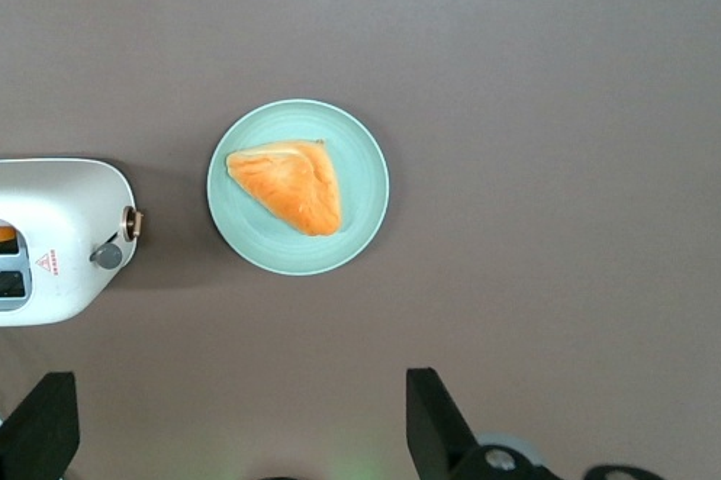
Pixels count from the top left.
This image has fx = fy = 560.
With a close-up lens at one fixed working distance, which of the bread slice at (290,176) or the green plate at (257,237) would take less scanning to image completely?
The bread slice.
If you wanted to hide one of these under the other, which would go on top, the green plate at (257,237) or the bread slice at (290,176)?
The green plate.
